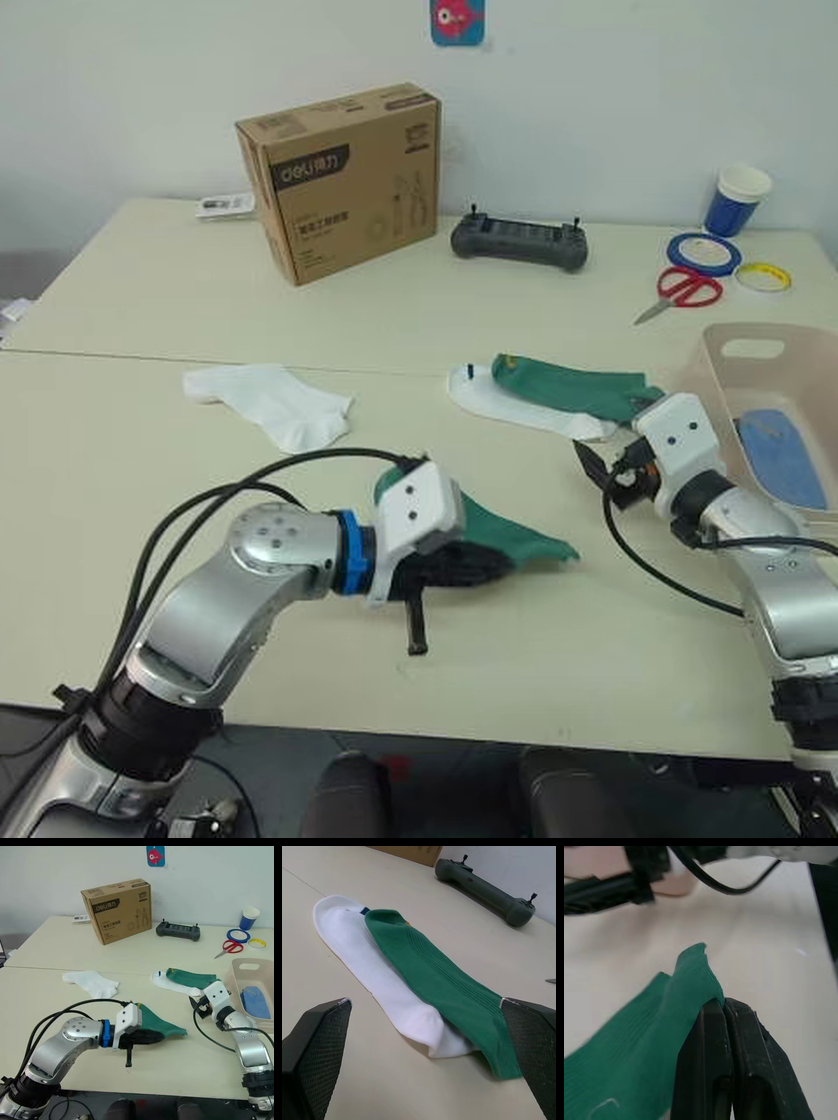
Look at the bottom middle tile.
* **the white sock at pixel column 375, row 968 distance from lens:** 205 mm
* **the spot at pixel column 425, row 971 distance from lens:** 221 mm
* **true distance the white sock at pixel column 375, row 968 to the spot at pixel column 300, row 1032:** 144 mm
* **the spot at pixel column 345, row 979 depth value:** 187 mm
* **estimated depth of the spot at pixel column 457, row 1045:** 170 mm
